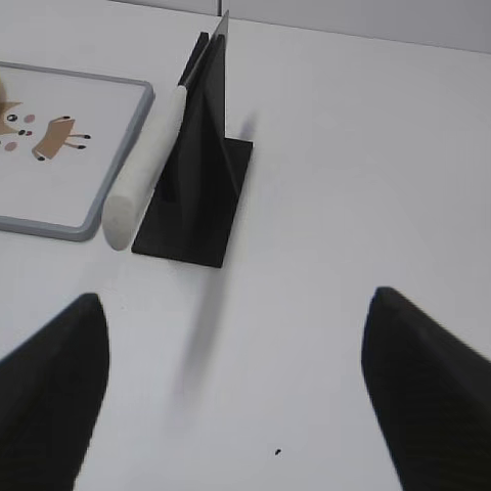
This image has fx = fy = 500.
- Give me the width of the handle, please.
- 2.1cm.
- Which has the lower depth value, the handle or the stand?
- The handle.
